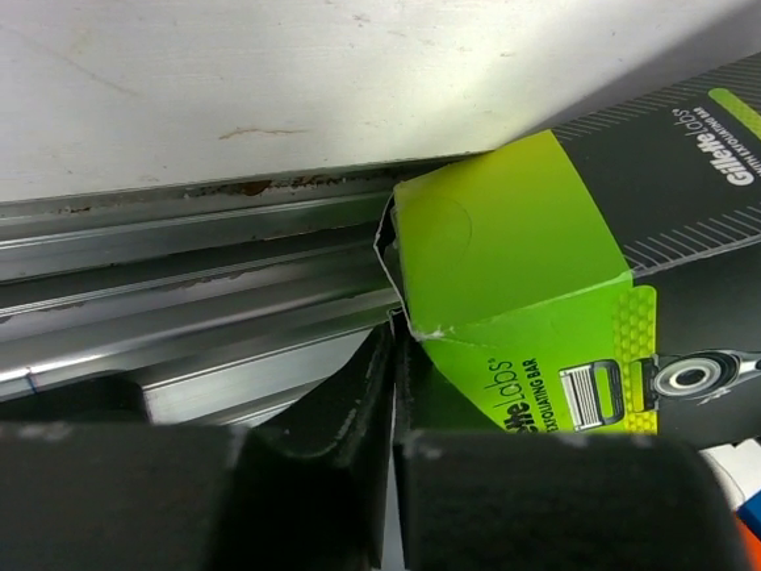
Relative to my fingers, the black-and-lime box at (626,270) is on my right.
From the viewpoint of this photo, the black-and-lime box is 10.0 centimetres away.
